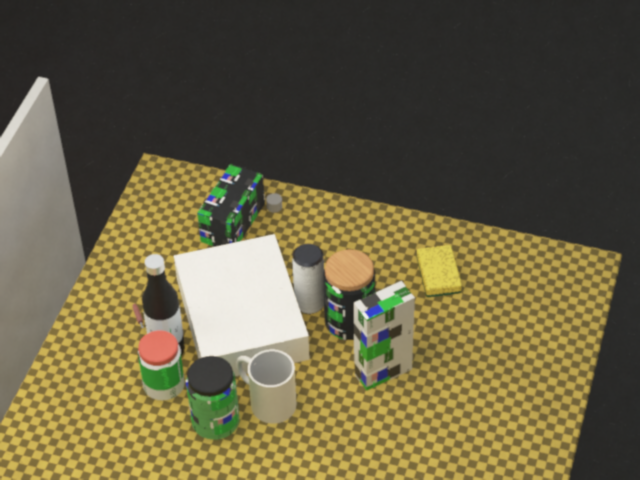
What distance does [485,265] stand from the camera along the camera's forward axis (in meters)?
2.80

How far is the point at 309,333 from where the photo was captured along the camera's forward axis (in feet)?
8.88

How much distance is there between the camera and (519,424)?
2.57 metres

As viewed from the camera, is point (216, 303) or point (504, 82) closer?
point (216, 303)

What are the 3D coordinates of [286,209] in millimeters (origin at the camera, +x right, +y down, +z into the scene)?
(-62, -57, 2899)

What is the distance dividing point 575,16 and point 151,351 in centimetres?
225.5

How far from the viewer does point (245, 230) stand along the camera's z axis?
2.85m

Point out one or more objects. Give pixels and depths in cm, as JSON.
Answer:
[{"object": "can", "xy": [308, 277], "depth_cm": 265.5}]

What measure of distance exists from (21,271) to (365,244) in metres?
0.69

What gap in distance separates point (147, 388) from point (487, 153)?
66.43 inches

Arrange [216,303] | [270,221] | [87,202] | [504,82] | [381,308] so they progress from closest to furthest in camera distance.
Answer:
[381,308] → [216,303] → [270,221] → [87,202] → [504,82]

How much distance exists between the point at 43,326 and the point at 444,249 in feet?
2.94

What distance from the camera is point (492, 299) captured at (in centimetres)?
274.7

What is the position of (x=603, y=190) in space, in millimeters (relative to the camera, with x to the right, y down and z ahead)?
(718, -125, 3957)

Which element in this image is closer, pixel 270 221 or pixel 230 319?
pixel 230 319

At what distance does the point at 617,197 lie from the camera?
3.94 metres

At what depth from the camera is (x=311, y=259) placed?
8.661 ft

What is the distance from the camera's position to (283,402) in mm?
2546
